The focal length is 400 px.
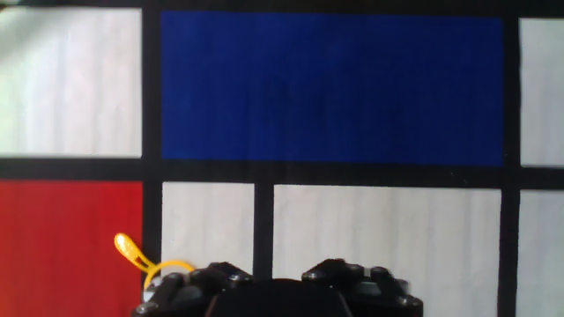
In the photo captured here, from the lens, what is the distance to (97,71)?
16.43 inches

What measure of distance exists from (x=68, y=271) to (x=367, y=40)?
39.9 cm

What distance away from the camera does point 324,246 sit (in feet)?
1.40

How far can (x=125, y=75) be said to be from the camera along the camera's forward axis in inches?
16.46

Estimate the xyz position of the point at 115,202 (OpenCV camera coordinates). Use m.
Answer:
(-0.178, 0.051, 0.422)

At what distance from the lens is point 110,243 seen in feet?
1.39

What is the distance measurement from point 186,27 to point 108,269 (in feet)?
0.88

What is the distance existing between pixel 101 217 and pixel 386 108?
0.32m

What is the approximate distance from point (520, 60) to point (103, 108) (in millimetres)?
443

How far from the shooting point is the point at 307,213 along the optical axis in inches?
16.74

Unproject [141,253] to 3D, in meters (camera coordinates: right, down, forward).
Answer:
(-0.152, 0.104, 0.423)

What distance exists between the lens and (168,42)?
16.44 inches

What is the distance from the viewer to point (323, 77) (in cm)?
42.1

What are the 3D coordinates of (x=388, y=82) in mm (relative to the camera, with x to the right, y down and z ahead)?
(110, -77, 423)

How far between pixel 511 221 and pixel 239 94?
32.1cm

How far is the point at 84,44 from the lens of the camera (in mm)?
416

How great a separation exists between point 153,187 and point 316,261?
0.625 ft

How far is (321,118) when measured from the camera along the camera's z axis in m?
0.42
